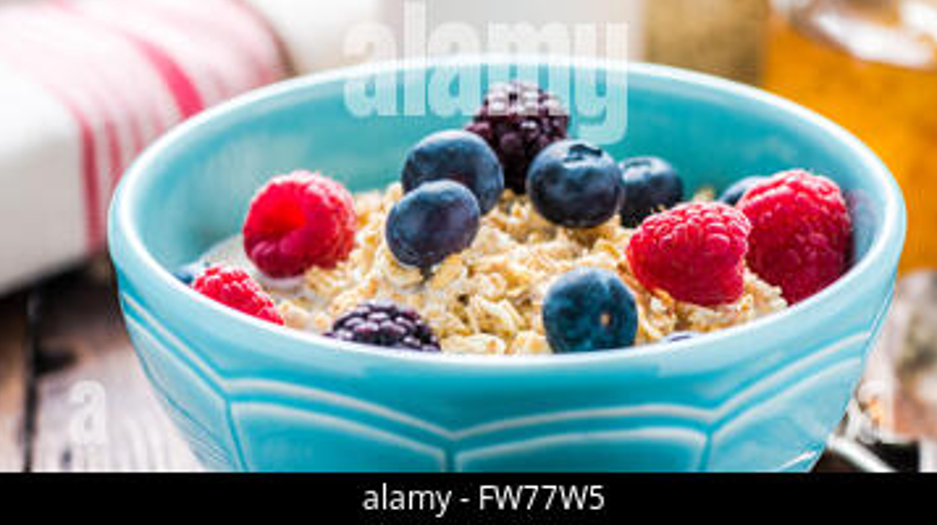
Query: Depth check: which is nearer the camera, the blue ceramic bowl seen at 489,397 or pixel 366,150?
Result: the blue ceramic bowl seen at 489,397
Query: Please report the distance between the lens and the raspberry seen at 799,232.
Result: approximately 39.7 cm
Query: Estimate how far the blueberry seen at 455,164 lies from the raspberry seen at 799,232 in the physical scene.
Result: approximately 6.5 cm
Query: How far away from the viewer does the blackberry seen at 384,326 sit?
Result: approximately 37.3 cm
Query: Quick check: how far is the blue ceramic bowl seen at 489,397 from the blackberry seen at 384,326?
Result: approximately 3.2 cm
Query: Pixel 738,389 nearer to the lens than the blueberry seen at 455,164? Return a boolean.
Result: true
